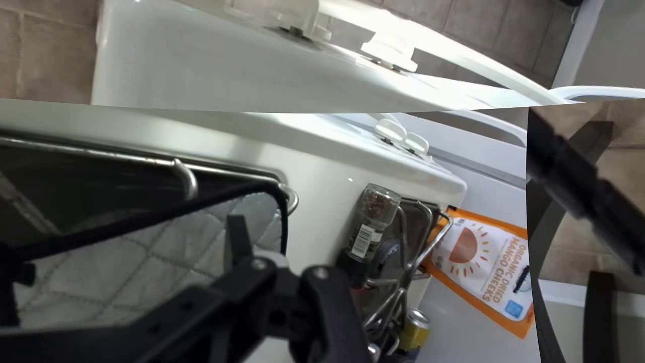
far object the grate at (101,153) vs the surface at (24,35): The surface at (24,35)
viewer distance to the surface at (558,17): 162 centimeters
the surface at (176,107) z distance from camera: 18 centimeters
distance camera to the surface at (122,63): 16 centimeters
